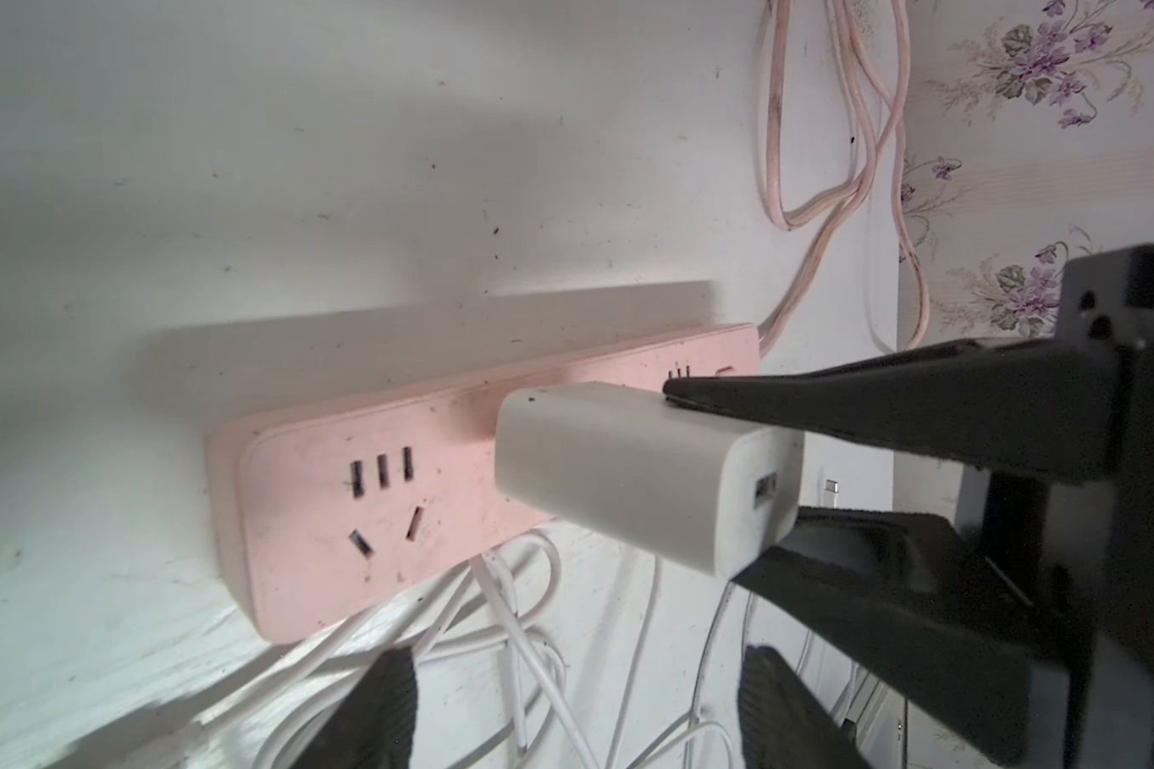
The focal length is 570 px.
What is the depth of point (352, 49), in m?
0.151
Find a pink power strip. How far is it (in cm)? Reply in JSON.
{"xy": [350, 489], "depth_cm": 12.9}
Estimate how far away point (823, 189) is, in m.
0.405
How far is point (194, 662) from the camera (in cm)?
13.2
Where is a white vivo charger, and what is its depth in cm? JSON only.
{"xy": [678, 481], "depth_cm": 10.7}
